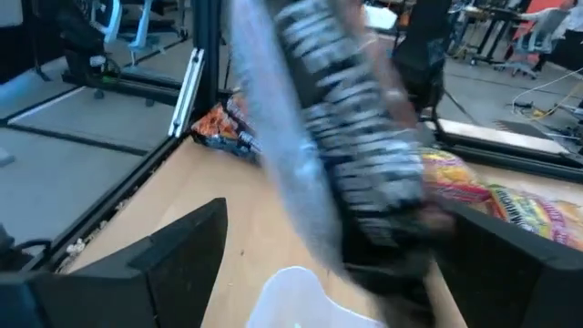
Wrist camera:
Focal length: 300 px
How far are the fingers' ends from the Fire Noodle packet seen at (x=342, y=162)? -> 4 centimetres
